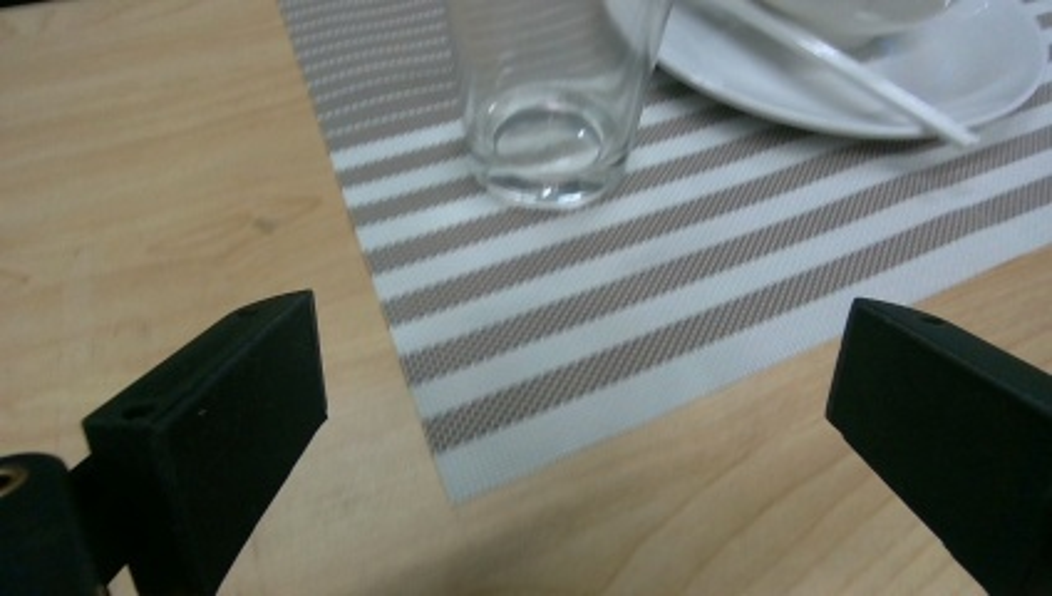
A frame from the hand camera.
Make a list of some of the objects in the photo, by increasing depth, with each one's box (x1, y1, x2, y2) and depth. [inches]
- clear drinking glass: [447, 0, 672, 209]; 6.4 in
- striped placemat: [280, 0, 1052, 499]; 7.7 in
- white stick utensil: [692, 0, 978, 147]; 8.8 in
- white plate: [660, 0, 1047, 139]; 9.7 in

